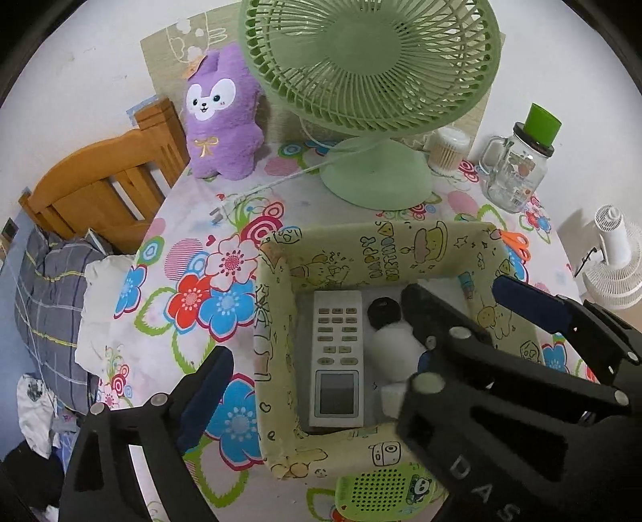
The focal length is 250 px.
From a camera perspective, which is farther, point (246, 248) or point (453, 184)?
point (453, 184)

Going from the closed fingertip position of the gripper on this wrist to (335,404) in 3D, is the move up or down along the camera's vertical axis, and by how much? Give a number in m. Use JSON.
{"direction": "down", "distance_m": 0.064}

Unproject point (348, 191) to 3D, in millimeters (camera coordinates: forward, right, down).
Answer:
(318, 33, -121)

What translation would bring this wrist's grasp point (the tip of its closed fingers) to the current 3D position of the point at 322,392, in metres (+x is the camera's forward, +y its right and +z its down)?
(0.054, -0.001, 0.055)

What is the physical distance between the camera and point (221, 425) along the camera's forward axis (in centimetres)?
19.1

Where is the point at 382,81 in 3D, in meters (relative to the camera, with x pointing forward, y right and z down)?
(0.137, 0.044, -0.150)

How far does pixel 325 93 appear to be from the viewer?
6.31 inches

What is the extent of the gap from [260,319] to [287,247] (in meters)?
0.06

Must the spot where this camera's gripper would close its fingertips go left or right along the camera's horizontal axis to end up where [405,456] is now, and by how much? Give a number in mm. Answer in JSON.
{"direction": "right", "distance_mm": 42}

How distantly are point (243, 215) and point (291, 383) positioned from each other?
0.773 ft

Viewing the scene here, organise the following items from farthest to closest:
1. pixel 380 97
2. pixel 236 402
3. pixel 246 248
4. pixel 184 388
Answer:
pixel 246 248 > pixel 236 402 > pixel 380 97 > pixel 184 388

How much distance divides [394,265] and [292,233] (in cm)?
9.5

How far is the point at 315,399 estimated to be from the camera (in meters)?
0.18

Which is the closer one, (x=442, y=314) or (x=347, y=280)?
(x=442, y=314)

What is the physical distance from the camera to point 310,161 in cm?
36.5

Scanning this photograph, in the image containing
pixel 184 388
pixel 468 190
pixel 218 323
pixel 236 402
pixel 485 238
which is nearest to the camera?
pixel 184 388

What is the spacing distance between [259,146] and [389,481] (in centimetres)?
44.5

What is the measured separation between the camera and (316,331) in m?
0.21

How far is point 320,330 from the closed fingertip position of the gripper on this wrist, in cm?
7.7

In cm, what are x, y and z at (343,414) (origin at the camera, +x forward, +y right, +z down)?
(17.5, 1.5, 10.6)

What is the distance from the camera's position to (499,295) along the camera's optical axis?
0.408 feet

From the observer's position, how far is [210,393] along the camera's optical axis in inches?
3.45

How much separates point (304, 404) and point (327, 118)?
0.26 meters

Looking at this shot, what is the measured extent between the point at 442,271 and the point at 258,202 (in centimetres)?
25.1

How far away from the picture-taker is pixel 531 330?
0.13 meters

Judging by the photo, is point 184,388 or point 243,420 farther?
point 243,420

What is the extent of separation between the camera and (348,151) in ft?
1.09
